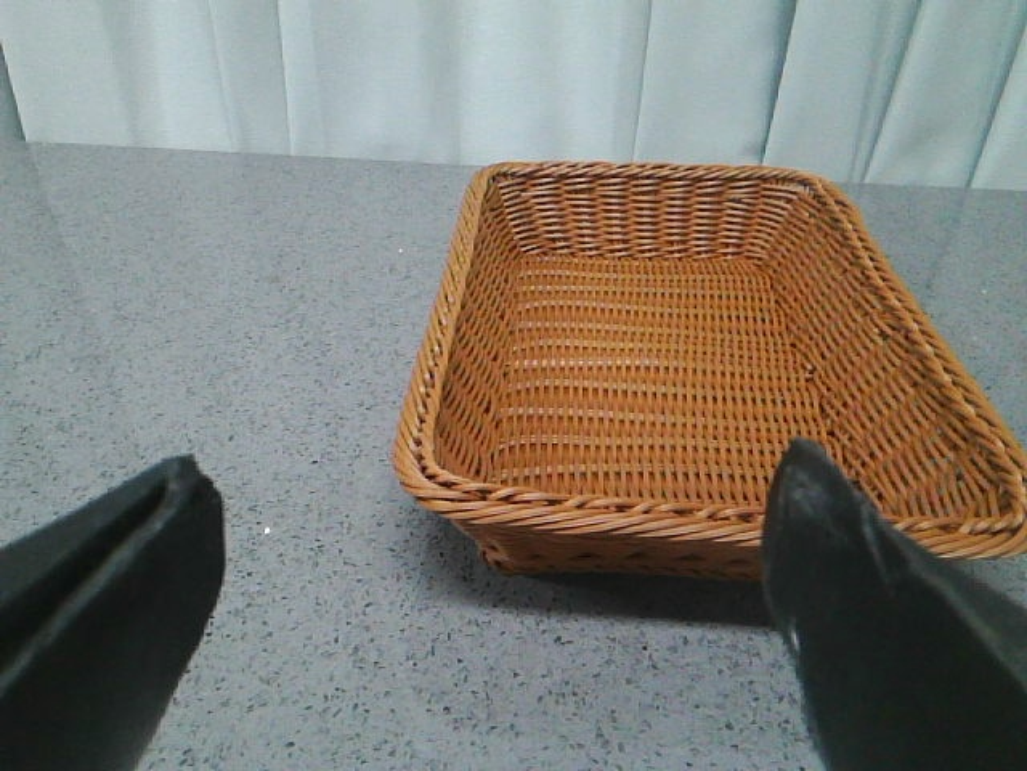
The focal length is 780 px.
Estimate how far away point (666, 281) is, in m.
0.533
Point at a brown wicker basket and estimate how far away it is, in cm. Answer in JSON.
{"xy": [644, 325], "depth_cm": 48.5}
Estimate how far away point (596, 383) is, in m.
0.434
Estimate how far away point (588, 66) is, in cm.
67.8
